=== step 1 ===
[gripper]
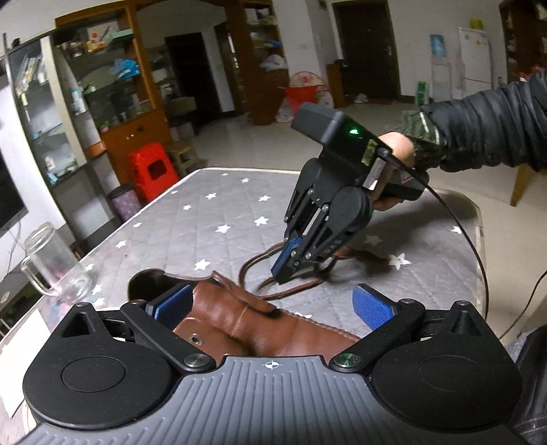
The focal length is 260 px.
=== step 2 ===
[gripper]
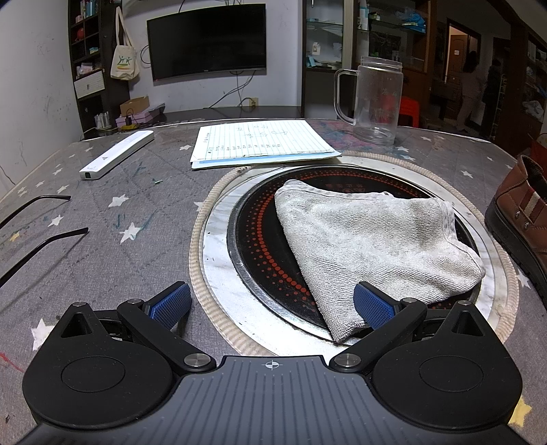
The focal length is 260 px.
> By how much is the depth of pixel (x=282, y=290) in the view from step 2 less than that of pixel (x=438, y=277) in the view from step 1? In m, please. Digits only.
0.10
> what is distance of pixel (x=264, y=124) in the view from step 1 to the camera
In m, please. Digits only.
3.75
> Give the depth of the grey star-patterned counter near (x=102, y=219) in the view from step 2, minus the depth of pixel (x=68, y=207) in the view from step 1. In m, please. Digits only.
-1.46
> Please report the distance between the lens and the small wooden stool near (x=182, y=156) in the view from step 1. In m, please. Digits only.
2.35
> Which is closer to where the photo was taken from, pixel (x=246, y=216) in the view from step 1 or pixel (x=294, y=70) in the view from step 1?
pixel (x=246, y=216) in the view from step 1
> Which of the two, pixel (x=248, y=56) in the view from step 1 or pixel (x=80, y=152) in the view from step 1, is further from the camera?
pixel (x=248, y=56) in the view from step 1
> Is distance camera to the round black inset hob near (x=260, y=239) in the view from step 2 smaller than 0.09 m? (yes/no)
no
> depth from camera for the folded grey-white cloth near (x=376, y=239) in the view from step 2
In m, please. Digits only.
0.18
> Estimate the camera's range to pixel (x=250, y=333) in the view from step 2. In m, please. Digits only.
0.13
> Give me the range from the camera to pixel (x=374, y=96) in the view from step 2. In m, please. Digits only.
0.33
